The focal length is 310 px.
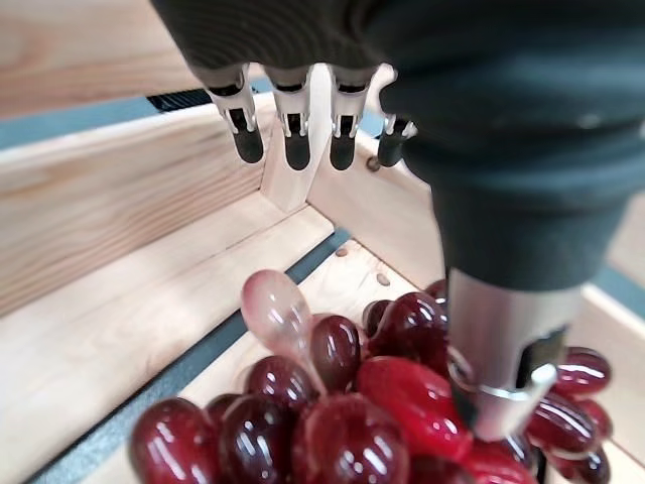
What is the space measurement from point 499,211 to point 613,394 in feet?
0.580

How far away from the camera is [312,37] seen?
0.067 m

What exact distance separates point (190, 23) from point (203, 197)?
18.4 centimetres

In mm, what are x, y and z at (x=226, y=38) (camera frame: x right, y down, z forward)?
(-23, -49, 70)

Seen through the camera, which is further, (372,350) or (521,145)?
(372,350)

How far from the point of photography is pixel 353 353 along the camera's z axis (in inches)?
4.56

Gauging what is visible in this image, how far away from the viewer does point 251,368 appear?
0.367 ft

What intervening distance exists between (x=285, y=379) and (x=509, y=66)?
0.099 m

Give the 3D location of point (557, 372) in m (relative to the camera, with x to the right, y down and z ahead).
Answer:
(0.069, 0.034, 0.095)

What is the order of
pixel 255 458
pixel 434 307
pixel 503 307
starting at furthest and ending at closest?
1. pixel 434 307
2. pixel 255 458
3. pixel 503 307

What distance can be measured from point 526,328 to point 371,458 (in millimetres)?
46

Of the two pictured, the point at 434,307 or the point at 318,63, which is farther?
the point at 434,307

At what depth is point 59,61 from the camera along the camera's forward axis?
5.86 inches

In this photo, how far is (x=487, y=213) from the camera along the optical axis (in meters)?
0.057

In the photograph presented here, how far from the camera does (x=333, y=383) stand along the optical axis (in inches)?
4.27

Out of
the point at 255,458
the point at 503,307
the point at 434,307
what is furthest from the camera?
the point at 434,307

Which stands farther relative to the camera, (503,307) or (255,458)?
(255,458)

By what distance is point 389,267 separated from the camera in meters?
0.277

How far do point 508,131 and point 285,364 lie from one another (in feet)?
0.304

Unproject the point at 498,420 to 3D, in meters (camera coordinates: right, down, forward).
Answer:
(0.042, 0.040, 0.078)

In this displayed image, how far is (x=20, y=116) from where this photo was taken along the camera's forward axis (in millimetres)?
156

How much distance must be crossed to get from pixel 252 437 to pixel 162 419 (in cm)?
2.8

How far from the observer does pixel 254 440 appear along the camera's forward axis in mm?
85
